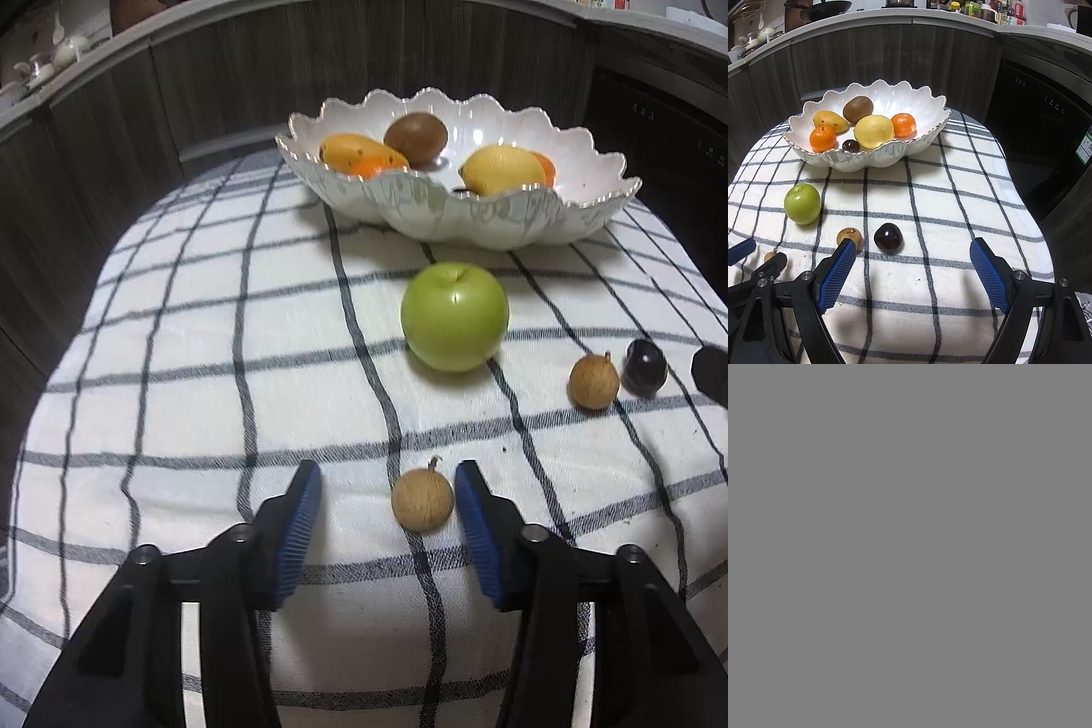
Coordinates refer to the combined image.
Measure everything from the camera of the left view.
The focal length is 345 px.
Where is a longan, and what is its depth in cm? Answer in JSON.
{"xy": [422, 500], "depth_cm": 10.8}
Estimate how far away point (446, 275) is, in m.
0.14
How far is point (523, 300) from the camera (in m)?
0.19
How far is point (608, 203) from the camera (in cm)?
14.8
